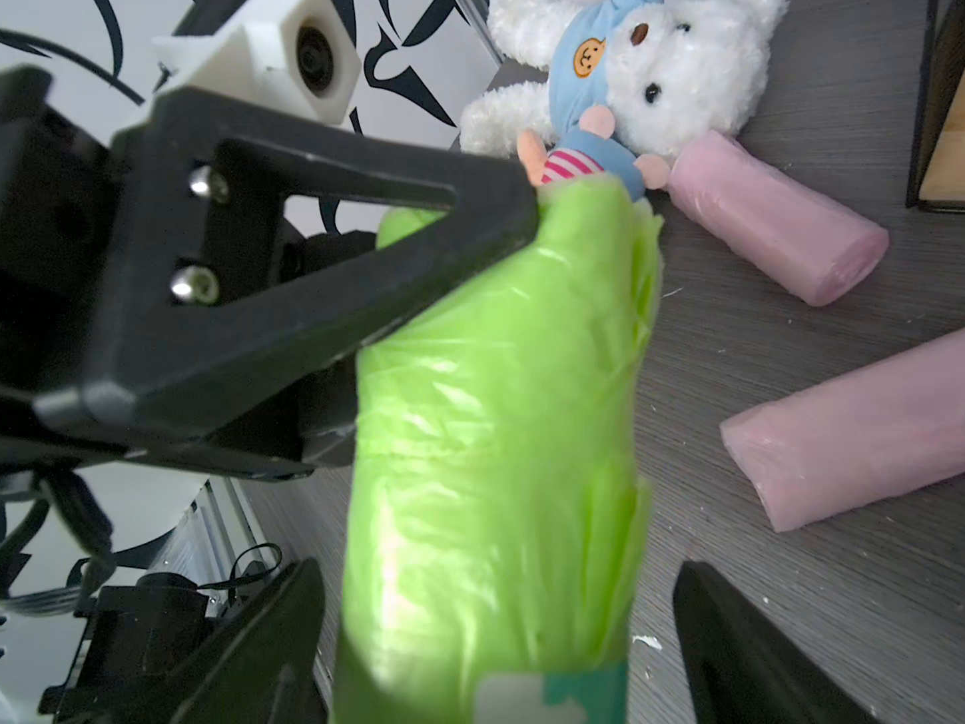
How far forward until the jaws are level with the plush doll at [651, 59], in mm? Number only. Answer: 313
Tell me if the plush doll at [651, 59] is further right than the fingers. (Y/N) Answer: Y
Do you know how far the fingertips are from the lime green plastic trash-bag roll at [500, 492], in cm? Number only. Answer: 3.0
